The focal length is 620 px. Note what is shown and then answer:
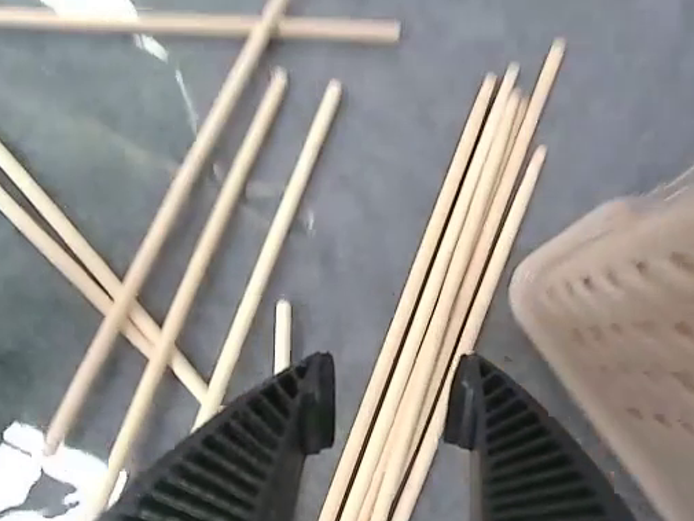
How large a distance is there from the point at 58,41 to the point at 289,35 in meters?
0.091

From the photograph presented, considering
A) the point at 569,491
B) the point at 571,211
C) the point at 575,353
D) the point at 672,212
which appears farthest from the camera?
the point at 571,211

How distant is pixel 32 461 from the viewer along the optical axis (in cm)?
22.3

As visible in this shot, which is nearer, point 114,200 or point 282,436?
point 282,436

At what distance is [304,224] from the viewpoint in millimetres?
243

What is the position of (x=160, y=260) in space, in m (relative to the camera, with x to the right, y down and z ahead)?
(-0.070, 0.000, 0.239)

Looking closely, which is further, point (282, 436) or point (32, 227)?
point (32, 227)

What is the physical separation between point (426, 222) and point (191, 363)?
10.4cm

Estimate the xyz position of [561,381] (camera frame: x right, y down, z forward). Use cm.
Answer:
(8.2, 4.6, 23.2)

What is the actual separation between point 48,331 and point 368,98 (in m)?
0.150

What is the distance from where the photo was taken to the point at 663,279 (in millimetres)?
139

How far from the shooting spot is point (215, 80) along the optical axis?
0.835ft

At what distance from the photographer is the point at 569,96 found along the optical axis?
0.846 ft

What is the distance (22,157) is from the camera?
0.805 ft

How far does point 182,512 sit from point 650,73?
258 millimetres

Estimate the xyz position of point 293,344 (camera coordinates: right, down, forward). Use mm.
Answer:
(-20, 32, 234)

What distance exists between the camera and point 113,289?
232mm

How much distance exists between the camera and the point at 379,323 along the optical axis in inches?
9.32

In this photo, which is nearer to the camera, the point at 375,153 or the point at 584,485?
the point at 584,485

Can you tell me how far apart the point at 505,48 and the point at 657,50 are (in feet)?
0.221

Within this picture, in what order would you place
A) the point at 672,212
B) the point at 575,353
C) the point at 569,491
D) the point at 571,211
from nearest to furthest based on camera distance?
the point at 569,491 → the point at 672,212 → the point at 575,353 → the point at 571,211

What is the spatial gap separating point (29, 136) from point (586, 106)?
222mm

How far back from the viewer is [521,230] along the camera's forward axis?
0.802 feet
